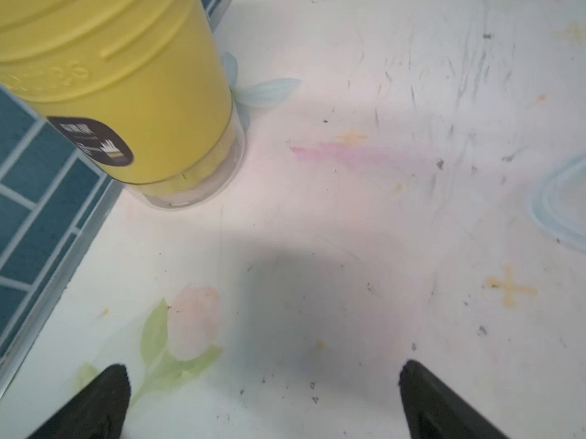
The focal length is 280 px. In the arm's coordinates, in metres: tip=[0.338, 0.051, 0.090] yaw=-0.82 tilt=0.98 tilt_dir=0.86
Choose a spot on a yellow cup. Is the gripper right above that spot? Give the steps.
Yellow cup: at (88, 62)
Where the gripper would land: (288, 363)
Offset right in the picture ≈ -0.070 m
Offset up in the picture ≈ 0.107 m
Picture right, in the arm's axes = (cos(yaw), sin(yaw)) = (cos(-0.82), sin(-0.82)) = (0.682, -0.731)
Picture up, in the arm's axes = (-sin(yaw), cos(yaw)) = (0.731, 0.682)
Move = offset right * picture right + offset up * picture up = -0.070 * (0.682, -0.731) + 0.107 * (0.731, 0.682) = (0.030, 0.124) m
Goal = tip + move = (0.338, 0.051) + (0.030, 0.124) = (0.368, 0.175) m
Length of the move = sqrt(0.030^2 + 0.124^2) = 0.128 m
Lined up (within 0.02 m)? 0.128 >= 0.02, so no
